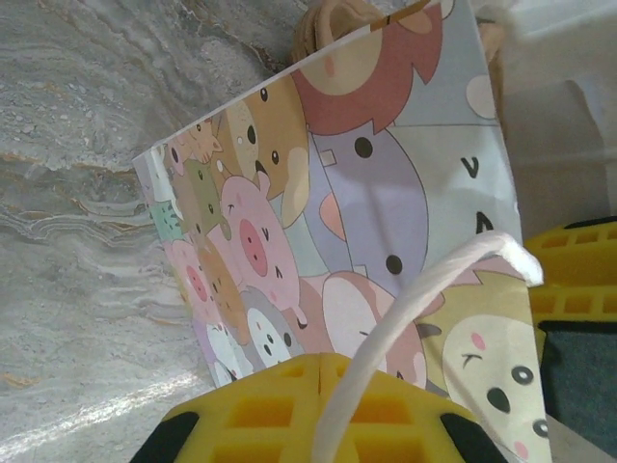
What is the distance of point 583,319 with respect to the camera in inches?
4.65

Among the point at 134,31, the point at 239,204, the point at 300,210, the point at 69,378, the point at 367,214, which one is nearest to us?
the point at 367,214

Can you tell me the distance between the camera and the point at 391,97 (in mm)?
101

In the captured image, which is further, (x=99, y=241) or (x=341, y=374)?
(x=99, y=241)

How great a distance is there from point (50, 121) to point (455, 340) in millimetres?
280

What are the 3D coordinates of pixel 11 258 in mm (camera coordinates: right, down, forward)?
(-191, 16, 237)

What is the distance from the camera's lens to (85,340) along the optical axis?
0.866ft

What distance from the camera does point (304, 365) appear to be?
82mm

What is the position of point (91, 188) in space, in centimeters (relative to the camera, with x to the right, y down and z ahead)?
(-15.7, -3.1, 26.6)

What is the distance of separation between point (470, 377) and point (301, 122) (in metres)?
0.094

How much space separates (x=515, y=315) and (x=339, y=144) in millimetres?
68

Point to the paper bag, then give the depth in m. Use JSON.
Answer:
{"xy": [366, 174], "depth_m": 0.115}

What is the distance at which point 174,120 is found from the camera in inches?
12.01

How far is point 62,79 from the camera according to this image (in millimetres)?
254

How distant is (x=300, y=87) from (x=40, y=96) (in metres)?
0.218

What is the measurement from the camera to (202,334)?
0.297 metres

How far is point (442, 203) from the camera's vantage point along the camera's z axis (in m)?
0.101

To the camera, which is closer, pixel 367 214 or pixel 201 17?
pixel 367 214
